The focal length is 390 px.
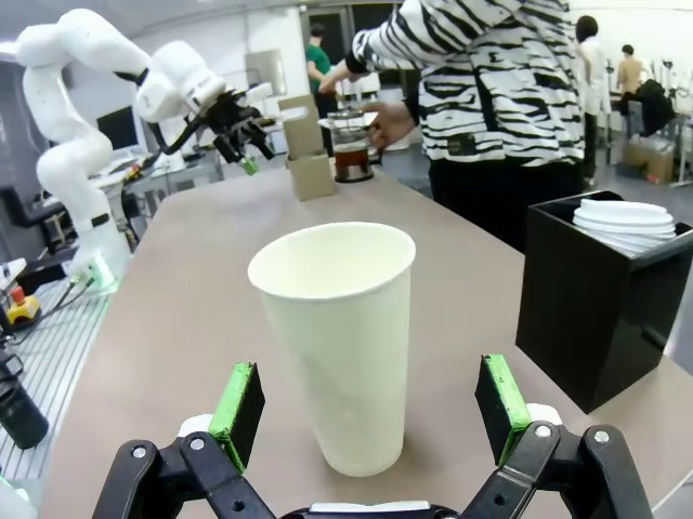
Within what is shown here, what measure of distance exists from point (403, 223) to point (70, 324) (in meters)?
0.799

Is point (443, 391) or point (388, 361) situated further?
point (443, 391)

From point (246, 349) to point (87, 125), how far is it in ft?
2.731

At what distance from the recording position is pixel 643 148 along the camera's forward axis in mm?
3387

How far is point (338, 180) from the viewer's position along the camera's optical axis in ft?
3.136

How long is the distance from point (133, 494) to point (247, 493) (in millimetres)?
28

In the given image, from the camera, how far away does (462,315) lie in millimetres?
412

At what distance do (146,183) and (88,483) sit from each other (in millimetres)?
2302

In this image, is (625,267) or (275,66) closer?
(625,267)

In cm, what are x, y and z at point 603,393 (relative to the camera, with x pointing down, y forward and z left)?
(10.0, 25.6, -20.5)

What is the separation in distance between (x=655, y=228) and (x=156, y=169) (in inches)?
100.86

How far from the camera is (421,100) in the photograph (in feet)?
2.287

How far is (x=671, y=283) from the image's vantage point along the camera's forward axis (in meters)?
0.230

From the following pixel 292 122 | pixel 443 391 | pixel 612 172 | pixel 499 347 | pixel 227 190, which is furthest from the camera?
pixel 612 172

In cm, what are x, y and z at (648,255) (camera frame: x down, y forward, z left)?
(-0.8, 20.2, -19.5)

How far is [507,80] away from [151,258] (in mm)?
708

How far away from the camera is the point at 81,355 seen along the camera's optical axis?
0.666 metres

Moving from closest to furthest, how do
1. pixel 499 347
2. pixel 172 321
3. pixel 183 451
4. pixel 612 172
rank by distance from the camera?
1. pixel 183 451
2. pixel 499 347
3. pixel 172 321
4. pixel 612 172

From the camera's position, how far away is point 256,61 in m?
5.868

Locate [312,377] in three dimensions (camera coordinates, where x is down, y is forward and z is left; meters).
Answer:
(0.057, 0.198, 0.018)

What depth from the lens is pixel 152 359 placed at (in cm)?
40.8

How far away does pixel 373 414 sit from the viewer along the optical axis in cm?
21.4

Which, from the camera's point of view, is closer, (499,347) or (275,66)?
(499,347)
